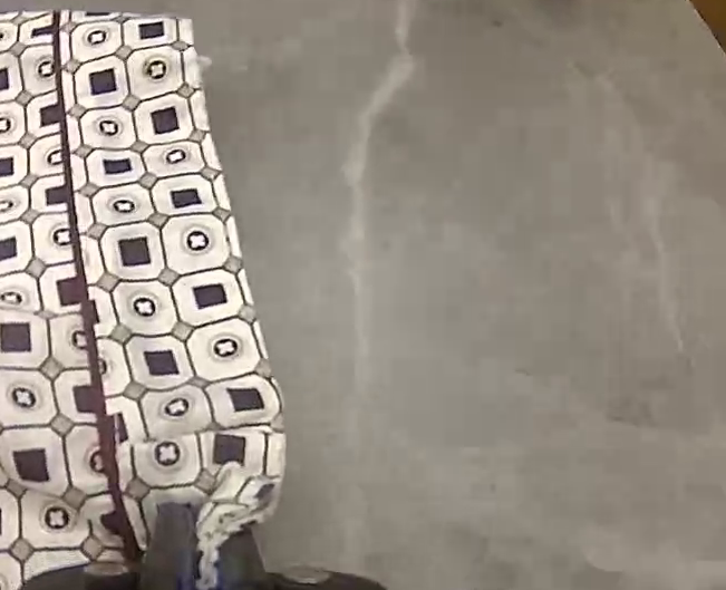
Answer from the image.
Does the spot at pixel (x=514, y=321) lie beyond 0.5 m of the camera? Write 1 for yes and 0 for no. 0
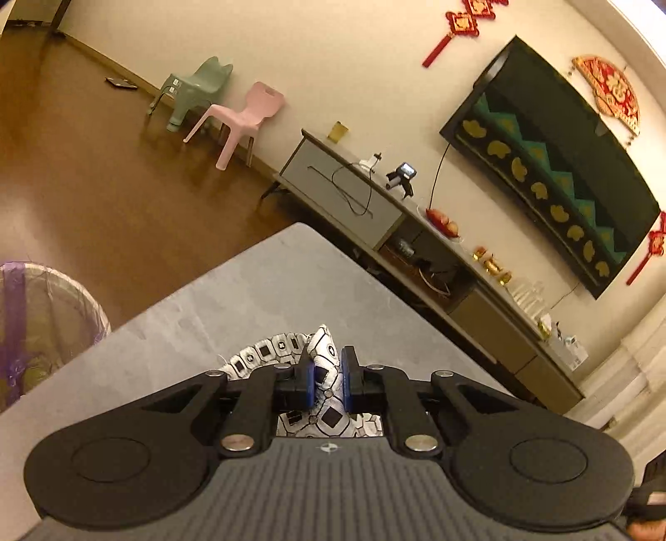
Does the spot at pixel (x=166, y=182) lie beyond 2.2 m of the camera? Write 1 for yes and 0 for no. 0
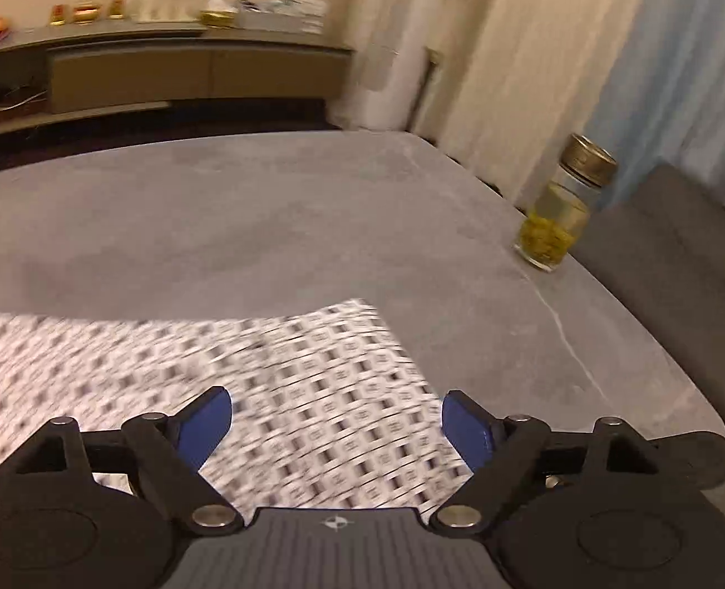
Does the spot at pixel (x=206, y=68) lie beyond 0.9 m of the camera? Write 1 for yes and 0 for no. 1
